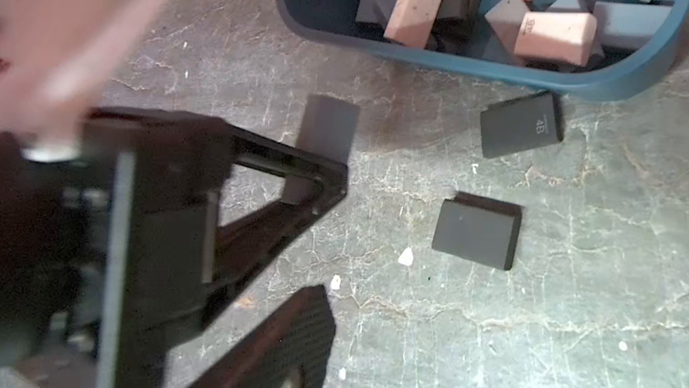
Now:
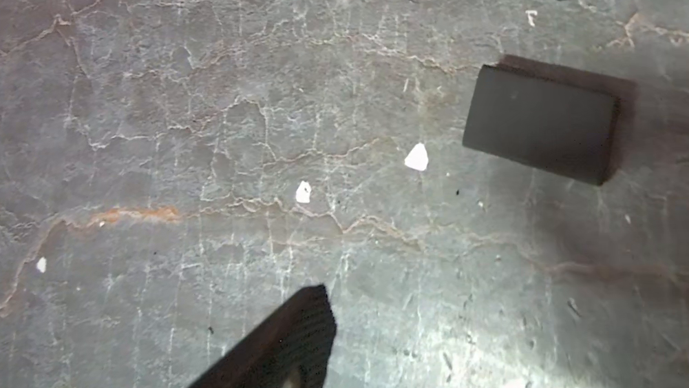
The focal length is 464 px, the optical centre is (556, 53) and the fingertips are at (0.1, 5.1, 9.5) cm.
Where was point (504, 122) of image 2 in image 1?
[455, 233]
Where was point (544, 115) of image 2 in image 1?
[478, 229]
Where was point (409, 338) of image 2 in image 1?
[397, 373]
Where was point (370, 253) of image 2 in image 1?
[376, 320]
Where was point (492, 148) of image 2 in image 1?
[449, 250]
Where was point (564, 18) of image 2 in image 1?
[493, 169]
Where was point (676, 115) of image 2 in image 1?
[550, 227]
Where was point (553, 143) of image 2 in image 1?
[482, 246]
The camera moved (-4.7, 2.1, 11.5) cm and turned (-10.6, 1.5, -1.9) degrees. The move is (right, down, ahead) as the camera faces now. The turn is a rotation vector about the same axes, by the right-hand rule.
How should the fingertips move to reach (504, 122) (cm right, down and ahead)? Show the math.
In image 1: (455, 233)
Lens distortion: small
Corrected for the turn = (455, 233) rotated by (10.6, -1.5, 1.9) degrees = (443, 137)
Disparity in x = 443 - 504 = -61 px
Pixels from centre = 443 - 556 = -113 px
Depth = (focal length * move right - pixels from centre * move ahead) / disparity = (464 * (-4.7) - (-113) * 11.5) / (-61) = (-2180.8 - (-1299.5)) / (-61) = -881.3 / (-61) = 14.4 cm
Right of the camera = (x - centre x) * depth / focal length = (504 - 556) * 14.4 / 464 = -1.6 cm
Down from the camera = (y - centre y) * depth / focal length = (122 - 53) * 14.4 / 464 = 2.1 cm
From the fingertips = (right, down, depth) - fingertips = (-1.6, 2.1, 14.4) - (0.1, 5.1, 9.5) = (-1.7, -3.0, 4.9) cm
Is that point where the fingertips would close? no
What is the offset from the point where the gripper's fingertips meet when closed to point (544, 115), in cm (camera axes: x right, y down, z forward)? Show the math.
In image 1: (478, 229)
Lens distortion: small
Corrected for the turn = (478, 229) rotated by (10.6, -1.5, 1.9) degrees = (465, 134)
Disparity in x = 465 - 544 = -79 px
Pixels from centre = 465 - 556 = -91 px
Depth = (focal length * move right - pixels from centre * move ahead) / disparity = (464 * (-4.7) - (-91) * 11.5) / (-79) = (-2180.8 - (-1046.5)) / (-79) = -1134.3 / (-79) = 14.4 cm
Right of the camera = (x - centre x) * depth / focal length = (544 - 556) * 14.4 / 464 = -0.4 cm
Down from the camera = (y - centre y) * depth / focal length = (115 - 53) * 14.4 / 464 = 1.9 cm
From the fingertips = (right, down, depth) - fingertips = (-0.4, 1.9, 14.4) - (0.1, 5.1, 9.5) = (-0.5, -3.2, 4.9) cm
Is that point where the fingertips would close? no
